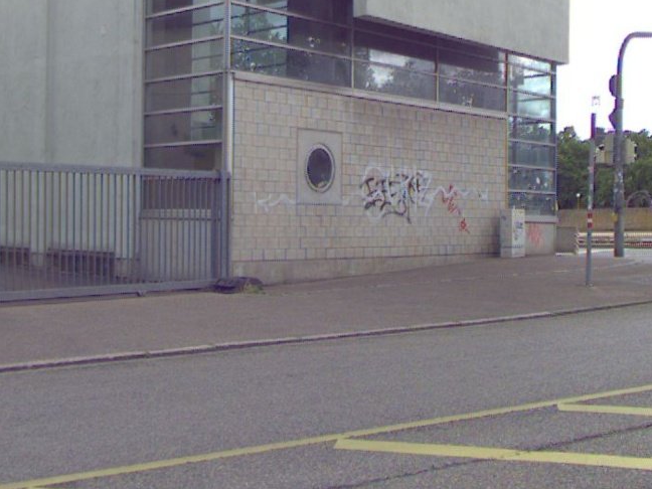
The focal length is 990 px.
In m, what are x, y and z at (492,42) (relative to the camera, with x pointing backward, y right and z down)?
(-22.65, 3.71, -4.38)

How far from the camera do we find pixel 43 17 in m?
20.6

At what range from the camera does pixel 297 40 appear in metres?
18.9

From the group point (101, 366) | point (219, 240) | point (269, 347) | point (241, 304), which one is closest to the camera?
point (101, 366)

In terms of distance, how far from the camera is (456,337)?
1108 cm

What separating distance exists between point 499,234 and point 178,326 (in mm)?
13665

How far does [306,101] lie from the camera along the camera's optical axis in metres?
19.1

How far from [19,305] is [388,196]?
10.0 meters

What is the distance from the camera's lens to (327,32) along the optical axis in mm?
19757

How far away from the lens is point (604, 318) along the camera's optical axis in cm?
1258

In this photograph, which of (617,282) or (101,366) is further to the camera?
(617,282)

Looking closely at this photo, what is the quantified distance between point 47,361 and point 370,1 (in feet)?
37.5

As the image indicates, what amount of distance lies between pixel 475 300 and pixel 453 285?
75.5 inches

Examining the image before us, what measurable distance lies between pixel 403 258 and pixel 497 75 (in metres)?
5.64

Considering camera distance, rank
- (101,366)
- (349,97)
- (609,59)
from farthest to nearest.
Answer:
(609,59)
(349,97)
(101,366)

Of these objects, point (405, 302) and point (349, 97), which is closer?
point (405, 302)

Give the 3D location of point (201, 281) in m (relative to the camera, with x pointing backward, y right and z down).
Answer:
(-17.07, -2.18, 0.61)

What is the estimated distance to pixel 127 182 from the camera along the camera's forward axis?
18757mm

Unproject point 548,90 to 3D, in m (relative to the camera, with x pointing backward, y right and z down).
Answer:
(-26.38, 5.74, -3.89)

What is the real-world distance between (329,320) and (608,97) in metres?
17.0

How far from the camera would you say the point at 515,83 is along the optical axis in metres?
25.0

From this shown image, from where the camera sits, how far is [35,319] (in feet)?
38.8

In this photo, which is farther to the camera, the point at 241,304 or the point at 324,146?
the point at 324,146
